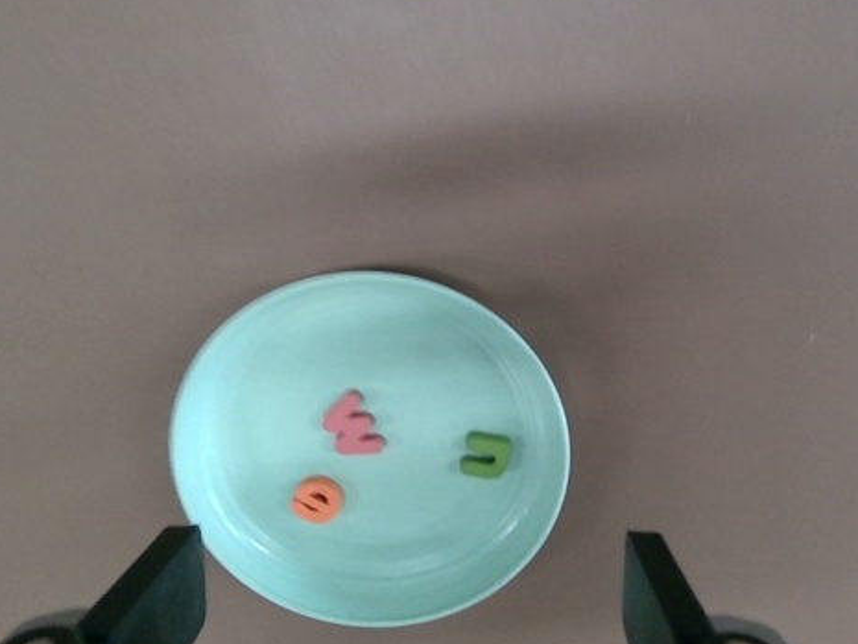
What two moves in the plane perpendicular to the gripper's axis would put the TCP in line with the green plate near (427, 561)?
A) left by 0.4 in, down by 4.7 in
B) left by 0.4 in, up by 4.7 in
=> A)
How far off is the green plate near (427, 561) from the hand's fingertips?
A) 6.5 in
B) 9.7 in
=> B)
